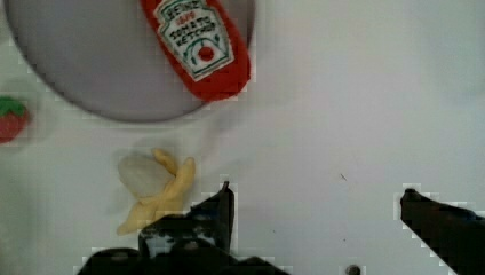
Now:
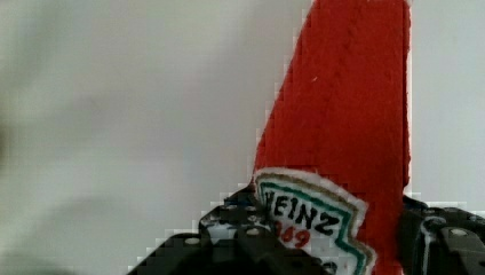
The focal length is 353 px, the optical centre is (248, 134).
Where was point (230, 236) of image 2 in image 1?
on the gripper
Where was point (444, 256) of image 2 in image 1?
on the gripper
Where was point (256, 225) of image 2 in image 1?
on the gripper
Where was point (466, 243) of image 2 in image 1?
on the gripper
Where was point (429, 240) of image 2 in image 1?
on the gripper
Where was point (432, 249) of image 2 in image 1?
on the gripper
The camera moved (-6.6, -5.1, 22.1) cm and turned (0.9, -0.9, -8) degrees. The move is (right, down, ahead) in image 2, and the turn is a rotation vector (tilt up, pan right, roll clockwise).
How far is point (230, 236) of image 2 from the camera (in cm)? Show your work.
Match in image 1: it moves with the camera, so can't triangulate
Estimated depth: about 11.1 cm
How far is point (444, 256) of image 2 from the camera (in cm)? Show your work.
Match in image 1: it moves with the camera, so can't triangulate
Estimated depth: about 10.5 cm
